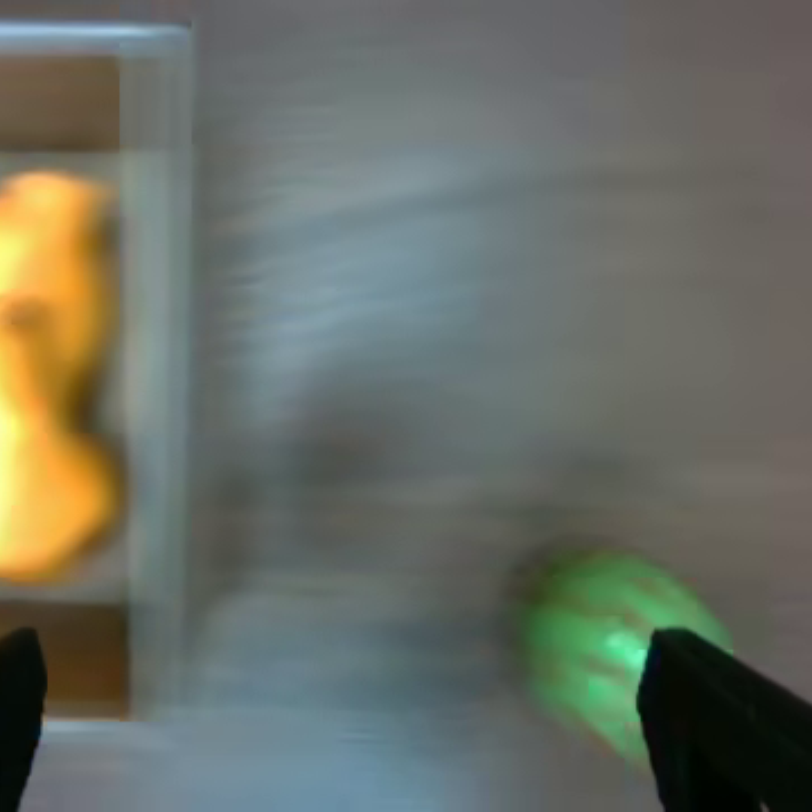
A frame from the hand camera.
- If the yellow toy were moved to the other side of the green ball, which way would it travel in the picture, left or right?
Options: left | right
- right
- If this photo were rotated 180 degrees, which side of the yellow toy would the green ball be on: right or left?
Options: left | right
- left
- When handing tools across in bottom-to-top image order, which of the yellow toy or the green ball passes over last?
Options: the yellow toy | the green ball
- the yellow toy
